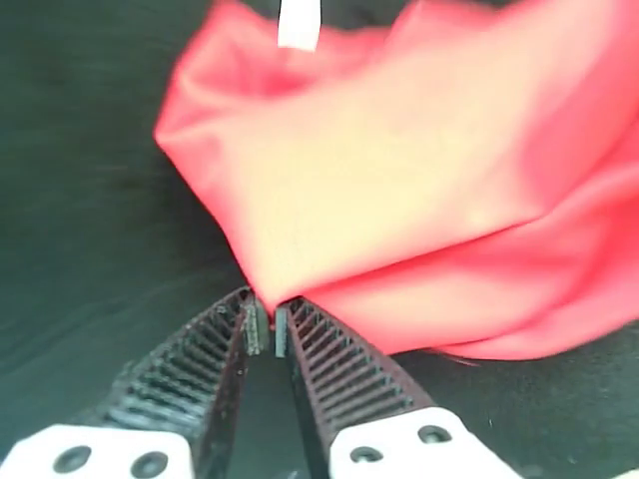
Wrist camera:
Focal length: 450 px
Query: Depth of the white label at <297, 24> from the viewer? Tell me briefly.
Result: About 6.9 inches.
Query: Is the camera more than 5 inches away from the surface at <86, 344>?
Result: yes
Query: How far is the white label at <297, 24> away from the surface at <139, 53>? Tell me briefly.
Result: About 2.5 inches apart.
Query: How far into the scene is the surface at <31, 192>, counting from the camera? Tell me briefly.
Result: Roughly 7.3 inches from the viewpoint.
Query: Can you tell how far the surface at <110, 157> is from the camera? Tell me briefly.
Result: It's roughly 7.3 inches from the lens.
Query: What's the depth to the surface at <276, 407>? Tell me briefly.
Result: Approximately 7.8 inches.
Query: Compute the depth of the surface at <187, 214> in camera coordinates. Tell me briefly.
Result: Roughly 7.4 inches from the viewpoint.
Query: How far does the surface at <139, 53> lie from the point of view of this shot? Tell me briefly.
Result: About 7.1 inches.
